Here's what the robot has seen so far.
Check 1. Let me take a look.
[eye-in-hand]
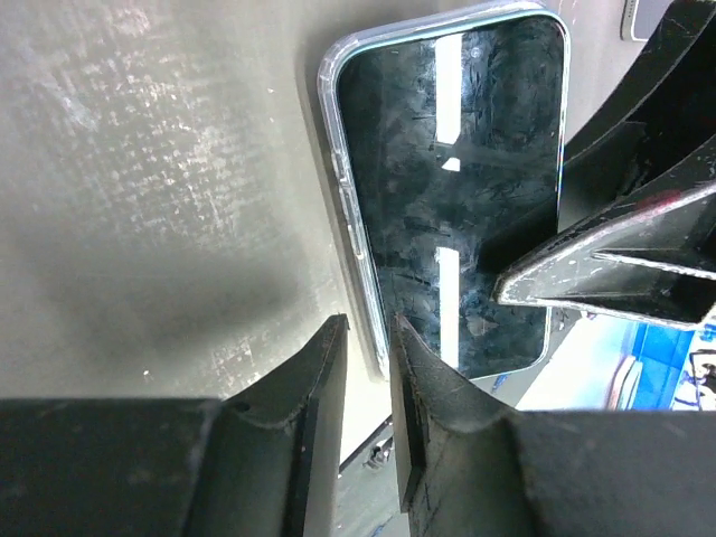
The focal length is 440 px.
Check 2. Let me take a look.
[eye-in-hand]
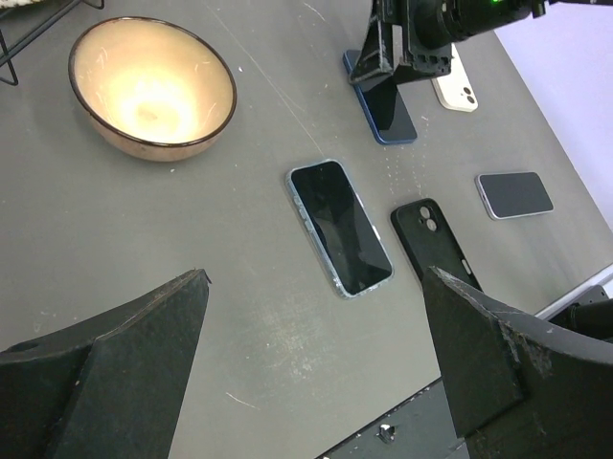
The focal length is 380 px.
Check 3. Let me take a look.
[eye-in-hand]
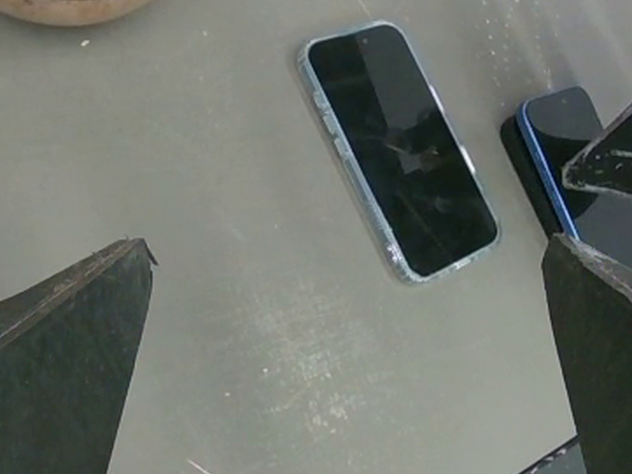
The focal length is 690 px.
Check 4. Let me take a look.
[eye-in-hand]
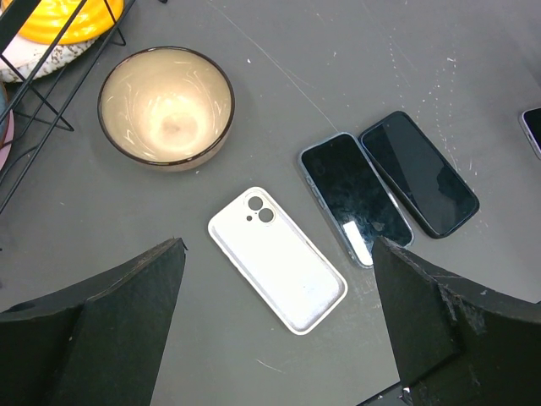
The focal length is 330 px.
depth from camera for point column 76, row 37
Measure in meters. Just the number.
0.351
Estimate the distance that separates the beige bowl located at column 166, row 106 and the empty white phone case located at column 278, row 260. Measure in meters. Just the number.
0.208
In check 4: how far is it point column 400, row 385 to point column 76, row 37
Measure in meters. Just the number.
0.495
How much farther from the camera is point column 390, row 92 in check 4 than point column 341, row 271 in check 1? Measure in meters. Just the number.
0.257
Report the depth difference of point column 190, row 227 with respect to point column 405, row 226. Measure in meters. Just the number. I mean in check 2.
-0.102
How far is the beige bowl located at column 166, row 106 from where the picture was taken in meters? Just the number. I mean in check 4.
0.365
